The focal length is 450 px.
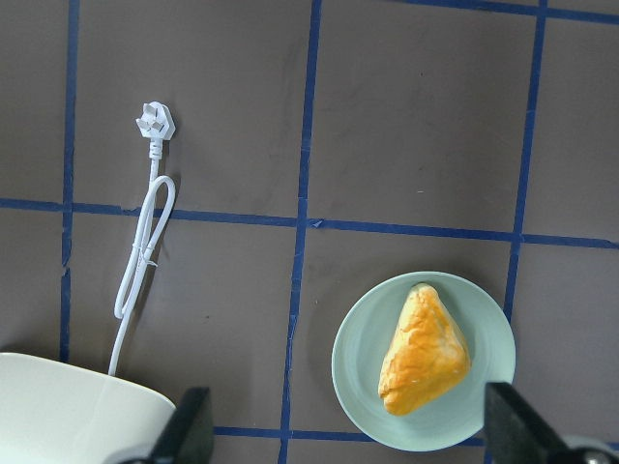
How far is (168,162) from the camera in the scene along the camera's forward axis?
1.545 ft

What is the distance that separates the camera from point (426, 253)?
49.2 centimetres

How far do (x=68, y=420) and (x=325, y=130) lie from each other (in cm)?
39.0

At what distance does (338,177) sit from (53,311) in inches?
13.33

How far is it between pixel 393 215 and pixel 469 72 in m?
0.170

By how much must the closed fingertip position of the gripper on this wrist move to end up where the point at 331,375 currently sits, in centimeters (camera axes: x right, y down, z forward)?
(1.0, 10.2, 34.1)

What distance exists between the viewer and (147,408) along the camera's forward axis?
44.1 centimetres

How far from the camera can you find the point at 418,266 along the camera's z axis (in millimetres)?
493

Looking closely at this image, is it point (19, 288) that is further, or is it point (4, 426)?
point (19, 288)

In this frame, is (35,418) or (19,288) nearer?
(35,418)

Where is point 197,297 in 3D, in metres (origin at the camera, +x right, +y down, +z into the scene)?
(-0.123, 0.070, 0.486)

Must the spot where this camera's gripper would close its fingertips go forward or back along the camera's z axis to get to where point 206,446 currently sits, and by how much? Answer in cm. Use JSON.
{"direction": "back", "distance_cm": 2.3}

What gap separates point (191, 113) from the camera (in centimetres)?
46.6

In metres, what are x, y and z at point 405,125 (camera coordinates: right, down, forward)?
(0.100, -0.113, 0.476)

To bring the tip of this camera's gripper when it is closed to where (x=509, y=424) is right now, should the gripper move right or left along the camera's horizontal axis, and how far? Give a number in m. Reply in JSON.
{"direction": "right", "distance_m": 0.044}

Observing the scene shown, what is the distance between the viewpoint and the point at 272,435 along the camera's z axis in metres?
0.505

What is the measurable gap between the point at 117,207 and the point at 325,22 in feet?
0.950

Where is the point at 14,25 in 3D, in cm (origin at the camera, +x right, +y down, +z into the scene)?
(-30.1, -20.9, 45.1)

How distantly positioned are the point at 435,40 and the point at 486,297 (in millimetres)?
274

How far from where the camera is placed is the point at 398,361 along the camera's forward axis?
458mm

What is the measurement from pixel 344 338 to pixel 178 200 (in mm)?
230

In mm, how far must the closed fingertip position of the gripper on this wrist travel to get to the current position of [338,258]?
330

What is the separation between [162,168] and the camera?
47.1cm

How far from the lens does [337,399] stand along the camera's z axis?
50.4cm
